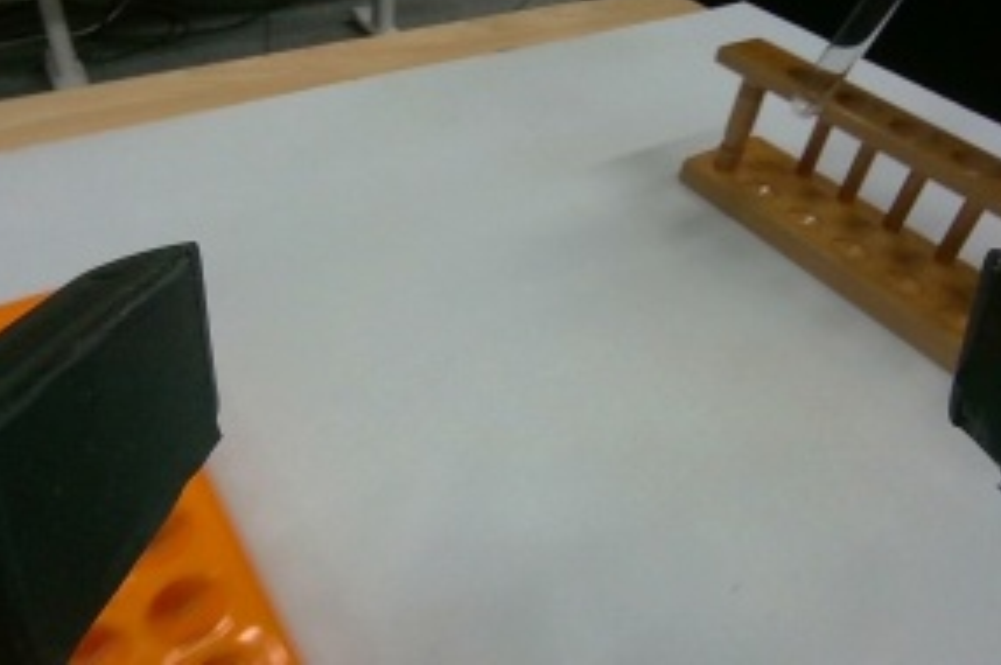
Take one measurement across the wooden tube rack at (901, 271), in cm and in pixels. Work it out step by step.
Actual span ~ 9.1 cm
Edge pixels: (907, 341), (997, 159)
Span in pixels = sqrt((997 - 907)**2 + (341 - 159)**2) = 203 px
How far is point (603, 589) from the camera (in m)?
0.248
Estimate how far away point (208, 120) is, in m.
0.443
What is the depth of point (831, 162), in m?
0.486
